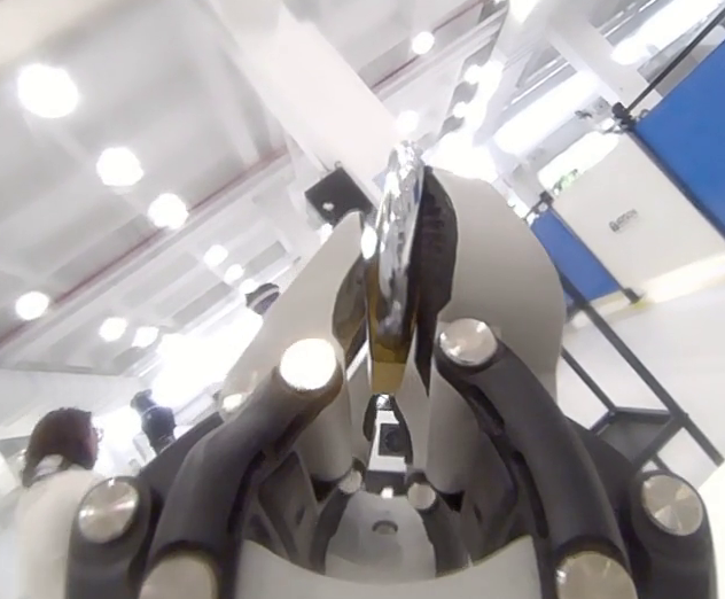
* **nearest pick (the point at [616, 228], the point at [124, 94]):** The point at [616, 228]
* **the point at [546, 212] depth value:** 3.88 m
* **viewer distance to the point at [714, 125]:** 2.45 m
* **the point at [589, 181] distance from lens:** 3.41 m
* **true distance the point at [714, 125] to the point at [546, 212]:** 1.49 m
* **the point at [589, 181] ↔ the point at [124, 94] distance:** 3.72 m
* **the point at [616, 228] ↔ the point at [59, 30] distance:** 3.77 m
* **the point at [59, 30] z distance from camera:** 3.30 m
